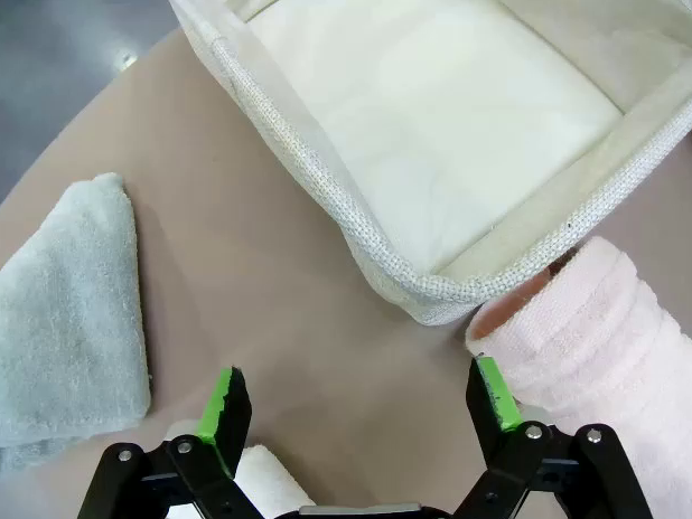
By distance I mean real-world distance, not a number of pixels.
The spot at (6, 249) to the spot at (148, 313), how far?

About 20.7 cm

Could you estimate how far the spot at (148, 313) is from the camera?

About 26.9 cm

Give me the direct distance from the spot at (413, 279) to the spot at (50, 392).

About 20.0 cm

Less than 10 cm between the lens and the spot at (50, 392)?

Nope

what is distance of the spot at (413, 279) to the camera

About 10.9 cm

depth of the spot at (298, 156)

About 12.1 cm

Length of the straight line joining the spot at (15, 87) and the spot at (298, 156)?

About 250.7 cm

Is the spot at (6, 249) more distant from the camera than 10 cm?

Yep

